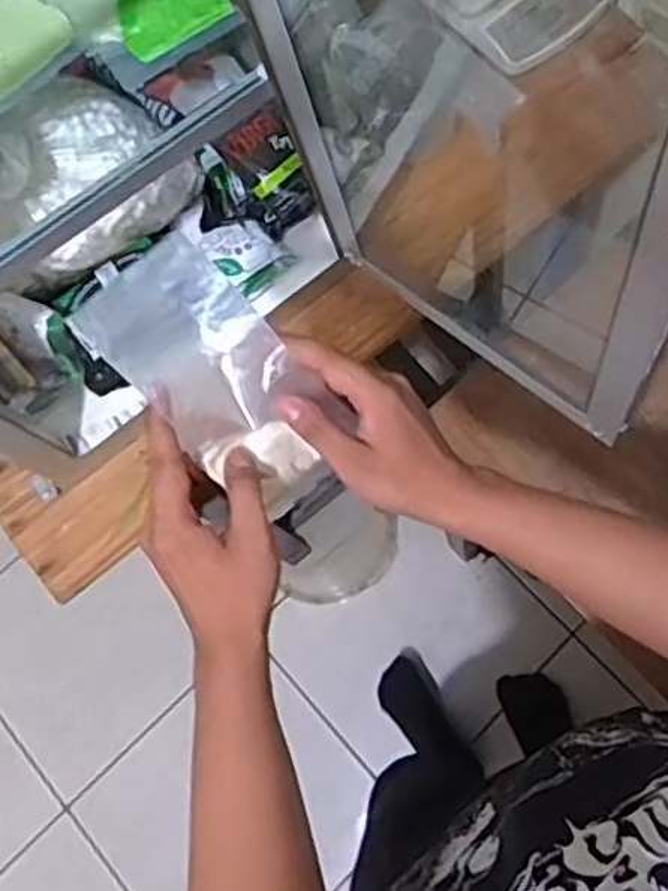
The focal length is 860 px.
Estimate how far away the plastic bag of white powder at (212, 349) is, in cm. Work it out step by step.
Edge pixels: (121, 270), (306, 478)
Physical size ≈ 17.2 cm
Size in the image = sqrt((306 - 121)^2 + (478 - 270)^2) = 278 px
Distance from the camera = focal length * physical size / size in the image = 860 * 17.2 / 278 = 53.2 cm
